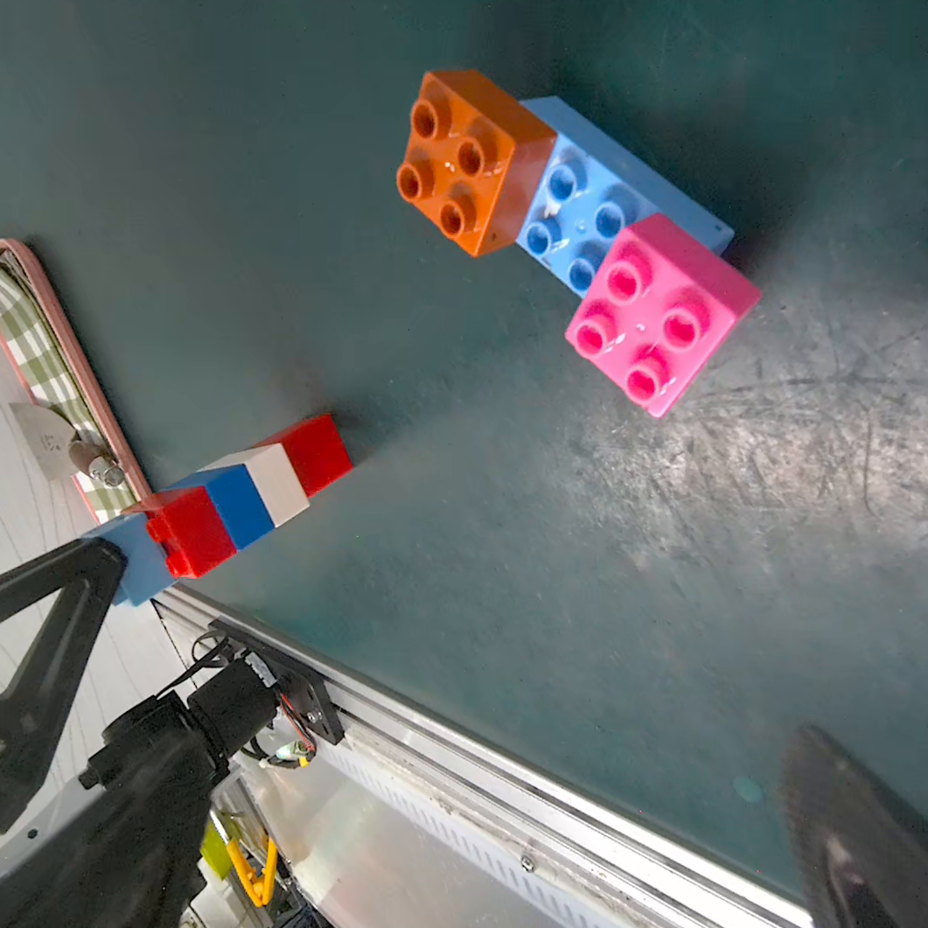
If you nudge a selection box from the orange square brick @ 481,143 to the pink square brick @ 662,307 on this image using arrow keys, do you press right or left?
right

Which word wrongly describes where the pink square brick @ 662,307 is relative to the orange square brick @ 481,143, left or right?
left

